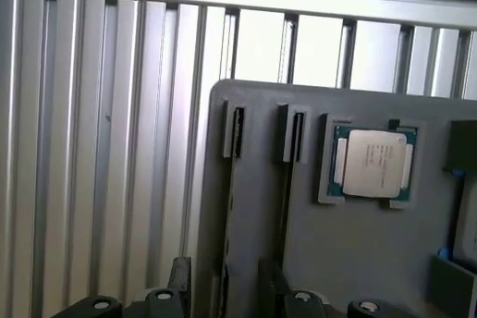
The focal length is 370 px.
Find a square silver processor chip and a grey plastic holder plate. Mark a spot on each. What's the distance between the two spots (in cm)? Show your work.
Square silver processor chip: at (375, 152), depth: about 22.8 cm
Grey plastic holder plate: at (357, 248), depth: about 24.7 cm
Difference across the image: about 6.4 cm
Depth difference = 24.7 - 22.8 = 1.9 cm
Straight-line distance = sqrt(difference across the image^2 + depth difference^2) = sqrt(6.4^2 + 1.9^2) = 6.7 cm
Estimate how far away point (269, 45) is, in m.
0.24
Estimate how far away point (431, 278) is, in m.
0.25
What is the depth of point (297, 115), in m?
0.21
